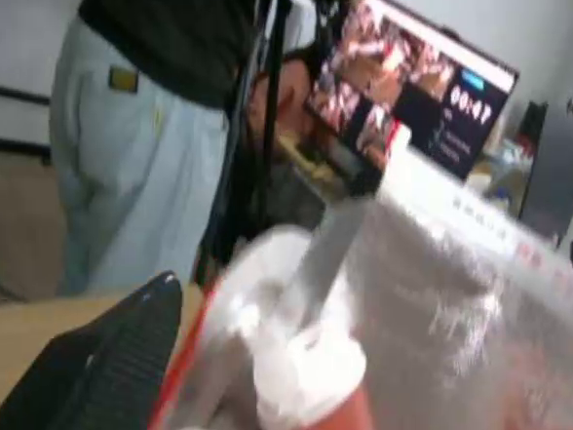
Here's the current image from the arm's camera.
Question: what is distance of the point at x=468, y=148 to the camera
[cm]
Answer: About 120.3 centimeters

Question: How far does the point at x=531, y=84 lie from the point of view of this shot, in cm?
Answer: About 472.1 centimeters

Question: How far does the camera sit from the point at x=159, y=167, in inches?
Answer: About 36.1 inches

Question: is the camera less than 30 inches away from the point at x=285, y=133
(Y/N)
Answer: N

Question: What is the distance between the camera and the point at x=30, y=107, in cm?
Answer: About 250.2 centimeters

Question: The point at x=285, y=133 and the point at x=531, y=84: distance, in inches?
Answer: About 161.7 inches

